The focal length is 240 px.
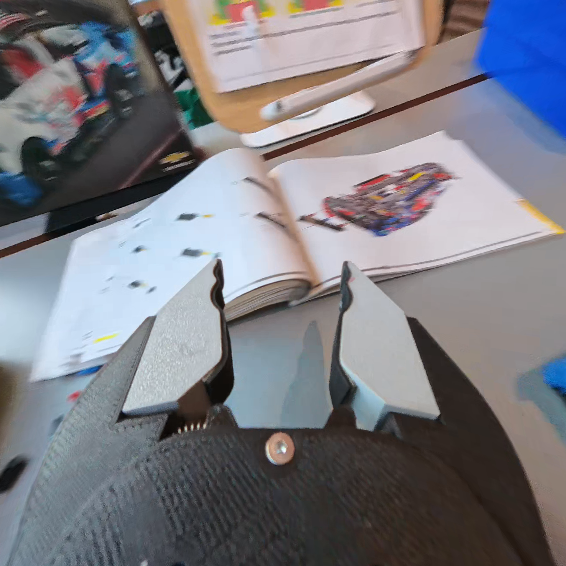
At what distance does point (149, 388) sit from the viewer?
0.065 meters

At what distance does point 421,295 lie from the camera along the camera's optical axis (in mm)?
218

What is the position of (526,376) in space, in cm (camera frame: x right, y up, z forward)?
(17.9, -6.9, 17.5)

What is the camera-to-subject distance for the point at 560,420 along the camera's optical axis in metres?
0.159

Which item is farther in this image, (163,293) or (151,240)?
(151,240)

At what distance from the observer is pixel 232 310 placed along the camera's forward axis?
20.9cm

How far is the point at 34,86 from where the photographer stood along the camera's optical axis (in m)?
0.261

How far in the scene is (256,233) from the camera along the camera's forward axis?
0.687ft

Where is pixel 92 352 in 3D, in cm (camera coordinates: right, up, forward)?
(-17.0, -6.2, 21.1)

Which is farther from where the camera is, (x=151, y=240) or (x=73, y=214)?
(x=73, y=214)

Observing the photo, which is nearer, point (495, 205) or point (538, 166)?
point (495, 205)

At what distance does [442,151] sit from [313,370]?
1.072 ft

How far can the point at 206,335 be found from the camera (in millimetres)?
82

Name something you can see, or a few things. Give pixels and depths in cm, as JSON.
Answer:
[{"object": "open booklet", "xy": [383, 233], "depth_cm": 24.6}]

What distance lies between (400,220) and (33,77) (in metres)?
0.426

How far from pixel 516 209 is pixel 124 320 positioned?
41.5cm

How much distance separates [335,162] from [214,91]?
0.166 metres

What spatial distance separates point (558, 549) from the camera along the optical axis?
131mm
